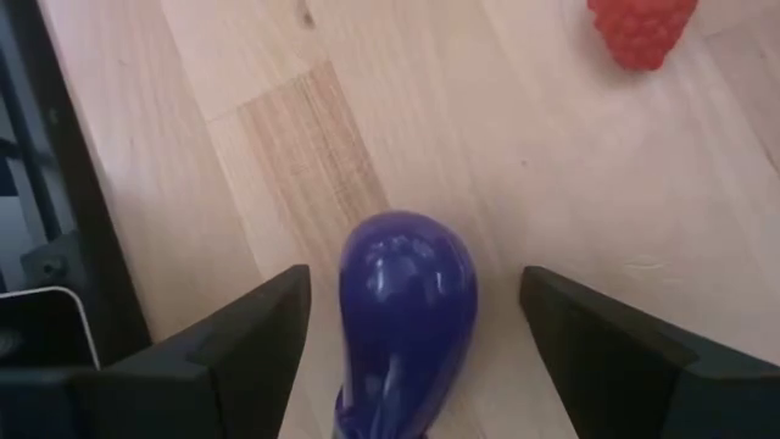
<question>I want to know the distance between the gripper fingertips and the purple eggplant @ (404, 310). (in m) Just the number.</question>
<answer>0.021</answer>
